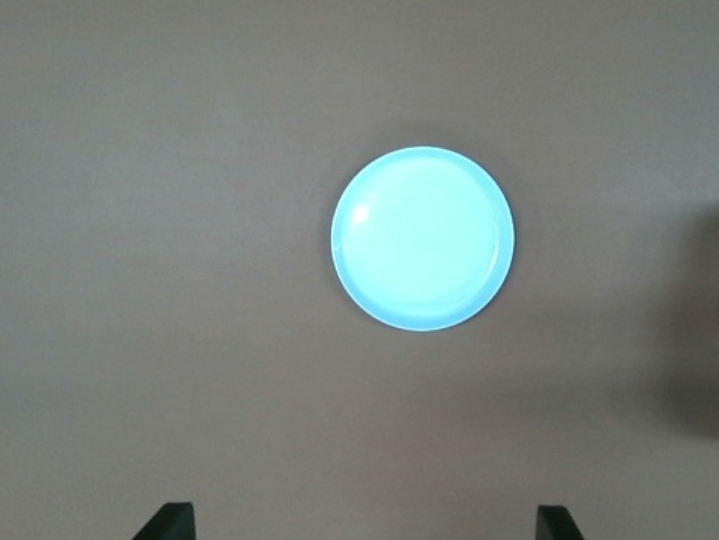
The blue plate at pixel (421,231) is roughly 186 mm across.
The distance from the camera to the blue plate at pixel (421,231) comes out to 599 mm.
